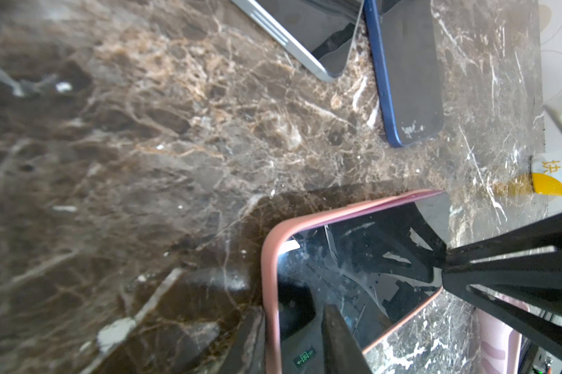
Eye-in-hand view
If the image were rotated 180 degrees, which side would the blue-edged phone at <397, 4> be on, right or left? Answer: Left.
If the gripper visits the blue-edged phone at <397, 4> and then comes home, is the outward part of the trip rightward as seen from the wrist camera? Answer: Yes.
